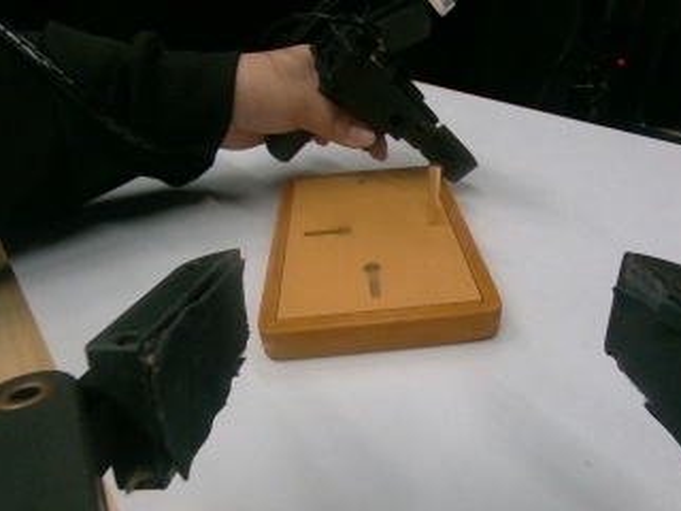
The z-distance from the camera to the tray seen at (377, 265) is 0.266 m.
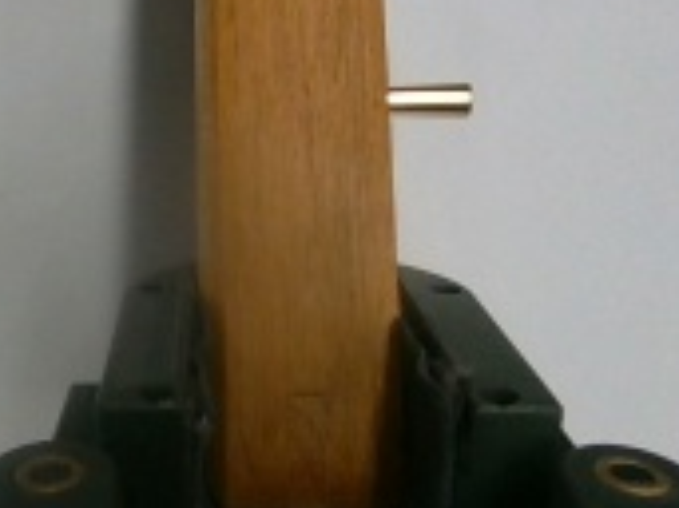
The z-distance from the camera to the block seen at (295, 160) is 0.109 m.
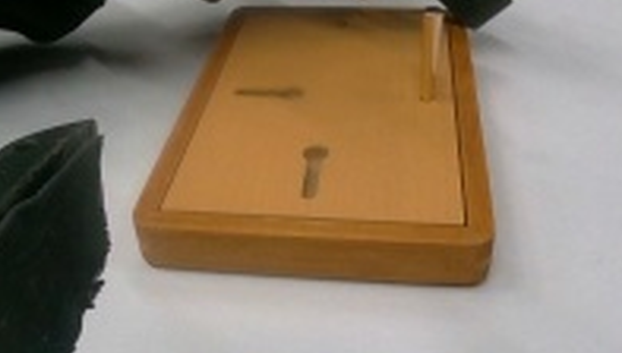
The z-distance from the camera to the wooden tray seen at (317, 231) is 0.228 m.
